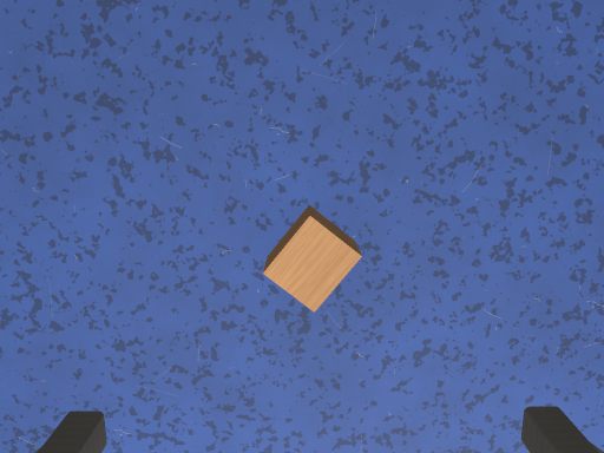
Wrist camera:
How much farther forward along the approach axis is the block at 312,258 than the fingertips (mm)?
139 millimeters
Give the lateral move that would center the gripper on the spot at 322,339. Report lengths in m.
right: 0.011 meters
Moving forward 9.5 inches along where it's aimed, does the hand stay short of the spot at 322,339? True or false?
false
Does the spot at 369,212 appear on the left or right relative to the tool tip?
right
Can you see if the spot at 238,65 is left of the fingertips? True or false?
true
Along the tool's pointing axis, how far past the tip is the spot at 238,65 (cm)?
17.7 centimeters
